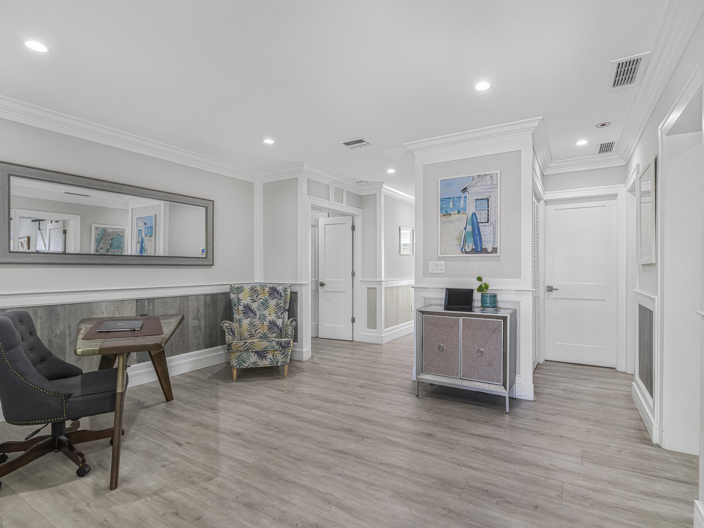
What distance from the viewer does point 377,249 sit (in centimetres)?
614

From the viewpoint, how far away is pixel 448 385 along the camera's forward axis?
3.41 meters

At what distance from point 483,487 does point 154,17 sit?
325 cm

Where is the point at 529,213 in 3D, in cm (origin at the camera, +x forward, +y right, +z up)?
(353, 171, 48)

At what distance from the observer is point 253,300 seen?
471cm

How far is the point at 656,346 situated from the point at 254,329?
3.96 m

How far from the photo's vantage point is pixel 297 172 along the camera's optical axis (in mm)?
5041

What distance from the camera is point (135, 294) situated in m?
3.96

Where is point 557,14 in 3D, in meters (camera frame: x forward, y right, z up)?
(2.02, 1.14, 1.38)

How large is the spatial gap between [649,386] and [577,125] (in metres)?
2.40

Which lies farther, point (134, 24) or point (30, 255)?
point (30, 255)

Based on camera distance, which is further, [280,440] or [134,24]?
[280,440]

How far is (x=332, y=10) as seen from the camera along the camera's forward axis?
6.61 feet

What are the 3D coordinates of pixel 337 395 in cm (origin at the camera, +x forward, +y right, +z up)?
(365, -14, -130)

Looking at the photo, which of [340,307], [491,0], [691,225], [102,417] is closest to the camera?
[491,0]

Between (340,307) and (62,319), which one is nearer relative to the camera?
(62,319)

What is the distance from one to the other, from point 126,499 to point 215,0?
8.93 feet

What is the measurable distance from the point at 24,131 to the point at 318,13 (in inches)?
115

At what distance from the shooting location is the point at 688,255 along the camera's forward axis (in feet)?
7.79

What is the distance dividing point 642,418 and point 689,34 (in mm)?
2766

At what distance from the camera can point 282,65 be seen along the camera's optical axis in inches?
101

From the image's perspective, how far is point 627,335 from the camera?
4366mm

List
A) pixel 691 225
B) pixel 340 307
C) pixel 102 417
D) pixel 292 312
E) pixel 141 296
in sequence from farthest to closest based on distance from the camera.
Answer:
pixel 340 307 → pixel 292 312 → pixel 141 296 → pixel 102 417 → pixel 691 225
